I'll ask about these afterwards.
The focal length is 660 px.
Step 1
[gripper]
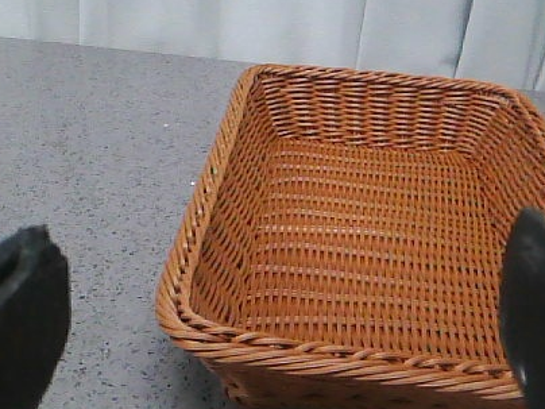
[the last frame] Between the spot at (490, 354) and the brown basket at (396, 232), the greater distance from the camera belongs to the brown basket at (396, 232).
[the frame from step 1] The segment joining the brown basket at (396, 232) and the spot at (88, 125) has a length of 0.295 metres.
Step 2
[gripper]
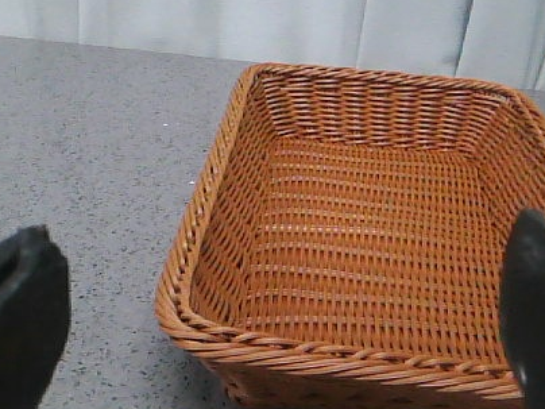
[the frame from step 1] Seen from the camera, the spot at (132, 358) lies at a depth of 0.368 metres.
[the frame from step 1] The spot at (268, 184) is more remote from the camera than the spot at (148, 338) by 0.125 metres.
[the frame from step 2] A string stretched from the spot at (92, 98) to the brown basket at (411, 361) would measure 0.458 metres.
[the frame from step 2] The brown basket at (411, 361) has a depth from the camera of 0.285 metres.
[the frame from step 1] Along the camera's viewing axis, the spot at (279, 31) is 0.736 metres out.
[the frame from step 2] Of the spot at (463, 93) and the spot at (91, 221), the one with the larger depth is the spot at (463, 93).
